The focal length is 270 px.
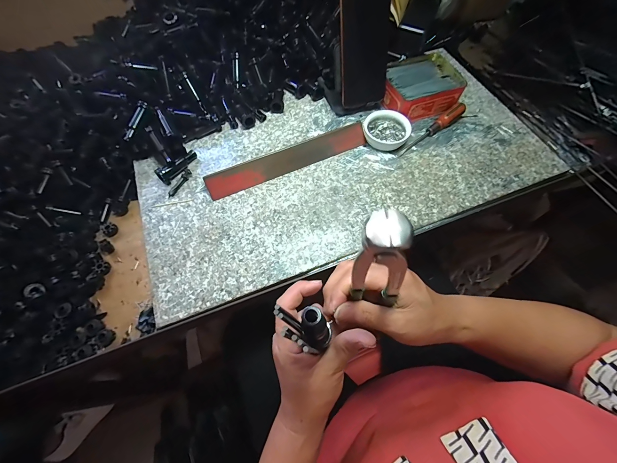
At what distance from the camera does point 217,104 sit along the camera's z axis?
1.554ft

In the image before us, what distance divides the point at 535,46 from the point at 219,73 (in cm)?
63.8

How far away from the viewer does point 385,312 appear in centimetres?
23.5

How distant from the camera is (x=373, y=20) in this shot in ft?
1.354

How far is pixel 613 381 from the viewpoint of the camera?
0.745 ft

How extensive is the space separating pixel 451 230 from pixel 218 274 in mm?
773

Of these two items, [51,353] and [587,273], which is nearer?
[51,353]

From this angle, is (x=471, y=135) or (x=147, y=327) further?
(x=471, y=135)

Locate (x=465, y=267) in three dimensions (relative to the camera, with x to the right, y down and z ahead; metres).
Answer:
(0.516, 0.118, 0.885)

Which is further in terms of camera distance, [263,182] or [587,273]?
[587,273]

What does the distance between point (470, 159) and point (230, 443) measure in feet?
3.389

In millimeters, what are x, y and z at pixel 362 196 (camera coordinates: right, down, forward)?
(81, -52, 403)

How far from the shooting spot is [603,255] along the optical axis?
1.005 meters

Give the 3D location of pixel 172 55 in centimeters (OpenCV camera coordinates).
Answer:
(-22.9, -29.7, 45.4)

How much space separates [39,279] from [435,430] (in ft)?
1.579

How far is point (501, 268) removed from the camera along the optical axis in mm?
844

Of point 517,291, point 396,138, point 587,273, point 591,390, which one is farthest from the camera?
point 517,291

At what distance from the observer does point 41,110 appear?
0.397m

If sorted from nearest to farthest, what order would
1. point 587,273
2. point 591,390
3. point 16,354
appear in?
point 591,390 < point 16,354 < point 587,273

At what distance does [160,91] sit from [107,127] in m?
0.102

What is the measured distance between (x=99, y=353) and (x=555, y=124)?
81.6cm

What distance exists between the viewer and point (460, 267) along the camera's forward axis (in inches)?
35.02

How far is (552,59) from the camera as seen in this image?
1.728ft
